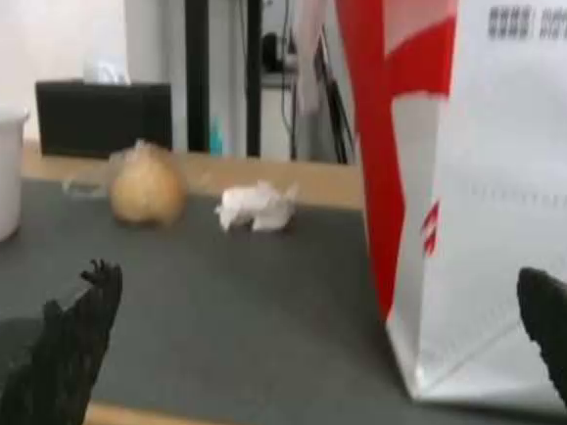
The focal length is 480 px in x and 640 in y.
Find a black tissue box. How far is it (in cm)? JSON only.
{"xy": [103, 117], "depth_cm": 82.1}
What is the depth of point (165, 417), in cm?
28.7
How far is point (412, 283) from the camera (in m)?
0.291
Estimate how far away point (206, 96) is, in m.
1.061
